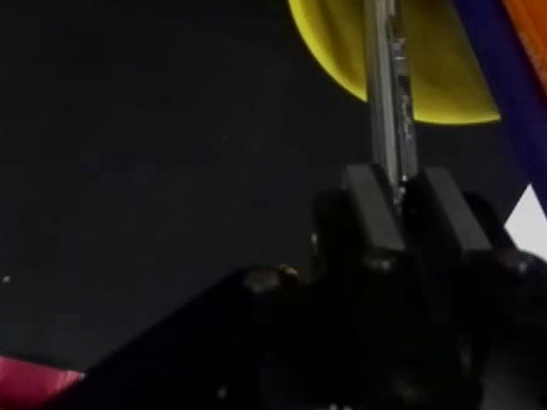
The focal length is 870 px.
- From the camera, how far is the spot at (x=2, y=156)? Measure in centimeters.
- 33.5 centimeters
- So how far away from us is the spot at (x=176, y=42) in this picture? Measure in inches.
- 12.1 inches
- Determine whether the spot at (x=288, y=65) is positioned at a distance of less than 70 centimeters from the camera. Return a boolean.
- True
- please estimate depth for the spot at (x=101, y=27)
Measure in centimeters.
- 30.3 centimeters
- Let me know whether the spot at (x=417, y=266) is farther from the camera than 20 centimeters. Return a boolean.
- False
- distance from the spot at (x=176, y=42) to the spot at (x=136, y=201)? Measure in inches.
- 2.9 inches
